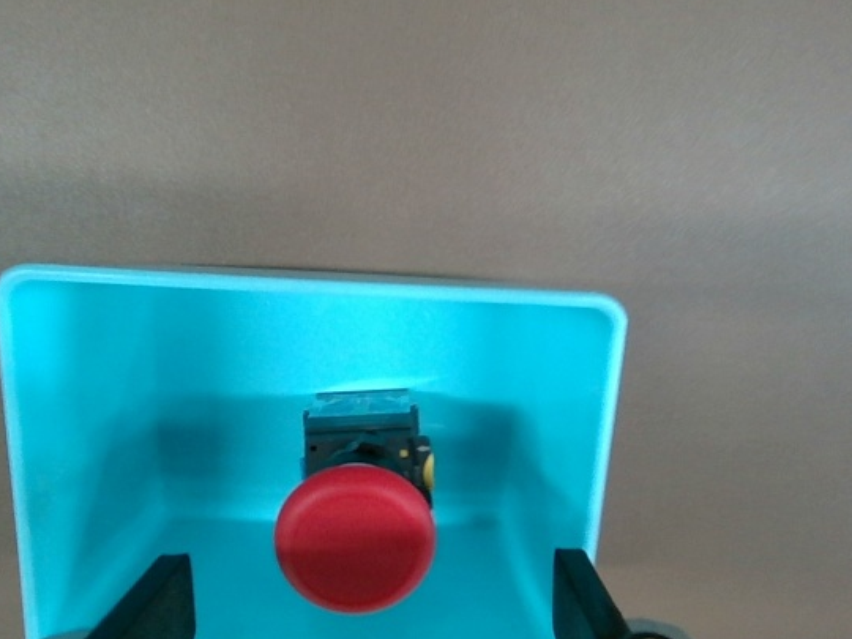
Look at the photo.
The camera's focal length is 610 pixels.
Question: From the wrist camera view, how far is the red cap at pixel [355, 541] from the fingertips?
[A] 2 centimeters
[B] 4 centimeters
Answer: A

